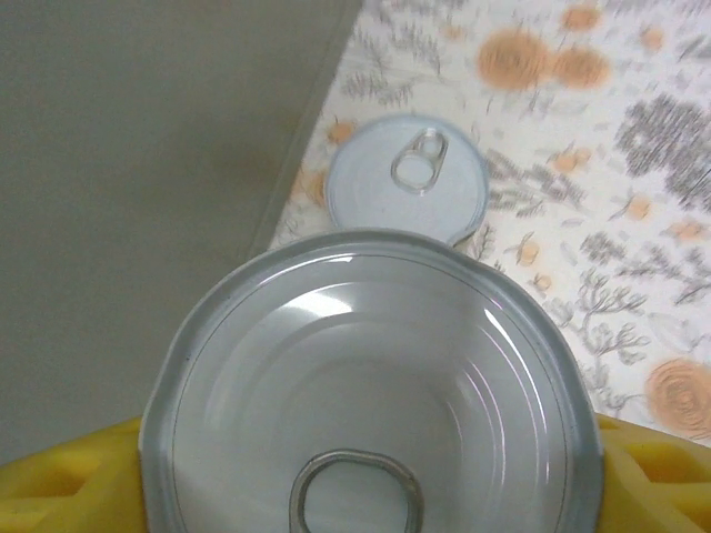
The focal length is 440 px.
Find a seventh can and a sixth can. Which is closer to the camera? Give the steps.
Seventh can: at (408, 178), depth ≈ 19.9 cm
Sixth can: at (367, 400), depth ≈ 7.1 cm
Depths: 7.1 < 19.9
Answer: sixth can
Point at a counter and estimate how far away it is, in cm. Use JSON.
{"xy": [133, 167], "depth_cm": 13.5}
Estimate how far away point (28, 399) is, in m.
0.124
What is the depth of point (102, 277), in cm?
13.6
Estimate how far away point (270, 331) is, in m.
0.074
